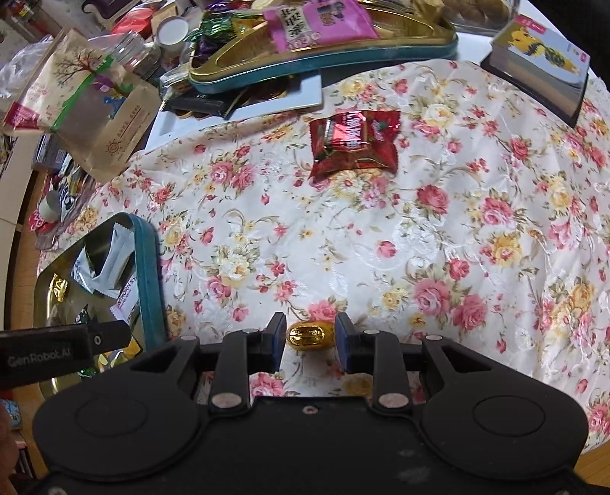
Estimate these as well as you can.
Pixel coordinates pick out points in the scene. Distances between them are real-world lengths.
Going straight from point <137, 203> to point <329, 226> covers 25.5 cm.
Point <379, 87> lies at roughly 24.1 cm from the camera.
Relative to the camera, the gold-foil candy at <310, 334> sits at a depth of 20.1 cm.
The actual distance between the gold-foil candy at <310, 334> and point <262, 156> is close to 17.4 cm.
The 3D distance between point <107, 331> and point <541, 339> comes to 30.7 cm.
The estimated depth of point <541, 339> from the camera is 16.1 cm.
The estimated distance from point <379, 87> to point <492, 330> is 24.0 cm.
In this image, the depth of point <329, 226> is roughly 23.4 cm.
